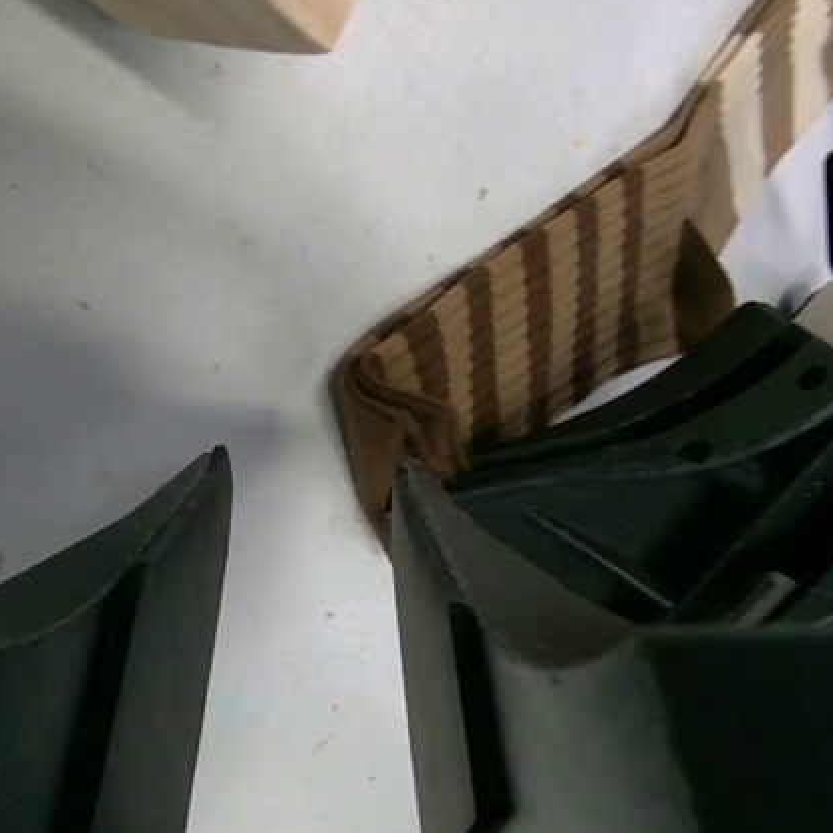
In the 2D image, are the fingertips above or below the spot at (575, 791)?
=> Above.
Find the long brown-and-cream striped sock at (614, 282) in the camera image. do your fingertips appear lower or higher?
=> Lower.
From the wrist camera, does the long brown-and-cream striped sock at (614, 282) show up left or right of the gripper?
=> Right.
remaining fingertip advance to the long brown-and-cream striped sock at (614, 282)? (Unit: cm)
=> 11.0 cm.
